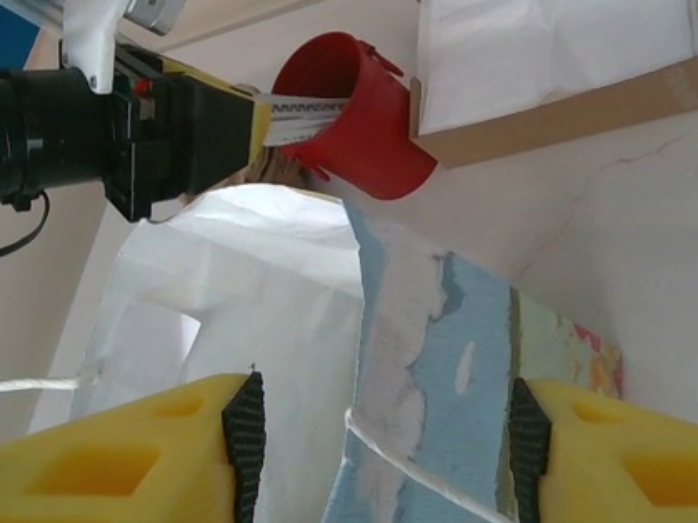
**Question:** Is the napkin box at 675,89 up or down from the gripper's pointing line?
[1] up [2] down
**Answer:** 2

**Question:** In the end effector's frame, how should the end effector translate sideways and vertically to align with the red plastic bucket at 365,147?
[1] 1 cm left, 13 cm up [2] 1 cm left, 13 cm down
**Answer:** 2

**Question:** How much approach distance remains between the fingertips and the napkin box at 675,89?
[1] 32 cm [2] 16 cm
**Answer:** 1

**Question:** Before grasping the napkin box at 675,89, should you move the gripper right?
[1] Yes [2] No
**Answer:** 1

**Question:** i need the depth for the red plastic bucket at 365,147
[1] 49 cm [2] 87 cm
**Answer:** 1

